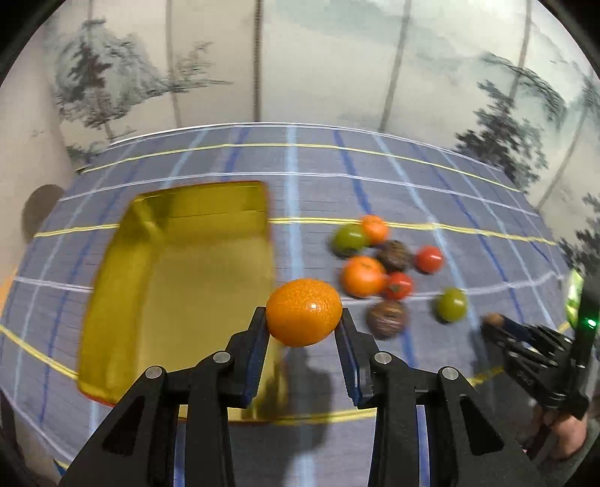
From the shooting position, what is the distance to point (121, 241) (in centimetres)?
19.8

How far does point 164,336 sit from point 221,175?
0.256 metres

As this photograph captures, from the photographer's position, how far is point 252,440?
13.2 cm

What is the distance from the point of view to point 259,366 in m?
0.081

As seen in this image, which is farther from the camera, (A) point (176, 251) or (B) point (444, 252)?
(B) point (444, 252)

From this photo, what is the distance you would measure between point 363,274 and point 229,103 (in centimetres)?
87.8

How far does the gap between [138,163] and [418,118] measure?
92.6 cm

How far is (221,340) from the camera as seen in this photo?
182 mm

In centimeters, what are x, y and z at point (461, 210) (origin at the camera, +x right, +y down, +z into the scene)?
(28.5, -7.6, 33.1)

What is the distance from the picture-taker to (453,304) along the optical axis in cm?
18.5

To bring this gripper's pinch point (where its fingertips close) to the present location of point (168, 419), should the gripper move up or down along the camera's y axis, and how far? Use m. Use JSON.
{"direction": "down", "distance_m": 0.018}

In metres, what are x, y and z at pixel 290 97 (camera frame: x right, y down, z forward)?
(-0.036, -0.559, 0.691)

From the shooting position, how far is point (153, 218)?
251 mm

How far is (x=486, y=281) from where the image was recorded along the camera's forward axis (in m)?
0.239

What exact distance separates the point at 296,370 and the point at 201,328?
0.092m

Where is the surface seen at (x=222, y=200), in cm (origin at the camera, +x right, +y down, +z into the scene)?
(-9.3, -6.3, 25.8)

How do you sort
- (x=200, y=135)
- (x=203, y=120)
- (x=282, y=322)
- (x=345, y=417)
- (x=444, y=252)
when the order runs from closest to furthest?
1. (x=282, y=322)
2. (x=345, y=417)
3. (x=444, y=252)
4. (x=200, y=135)
5. (x=203, y=120)

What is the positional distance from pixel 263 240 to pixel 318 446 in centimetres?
21.3

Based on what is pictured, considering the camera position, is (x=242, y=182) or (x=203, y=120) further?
(x=203, y=120)

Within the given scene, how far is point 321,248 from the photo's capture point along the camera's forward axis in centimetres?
25.5

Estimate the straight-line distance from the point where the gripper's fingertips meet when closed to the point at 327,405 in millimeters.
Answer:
93

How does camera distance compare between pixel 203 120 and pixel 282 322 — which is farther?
pixel 203 120

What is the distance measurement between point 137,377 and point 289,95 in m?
0.872

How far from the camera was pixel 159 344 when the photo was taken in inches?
6.74

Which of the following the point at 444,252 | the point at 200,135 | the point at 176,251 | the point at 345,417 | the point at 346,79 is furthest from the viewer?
the point at 346,79

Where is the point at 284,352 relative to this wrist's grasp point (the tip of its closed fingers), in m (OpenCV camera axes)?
(-0.013, 0.049, 0.050)

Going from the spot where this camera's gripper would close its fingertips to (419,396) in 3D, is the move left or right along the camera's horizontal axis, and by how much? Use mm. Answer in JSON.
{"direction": "right", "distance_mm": 40}
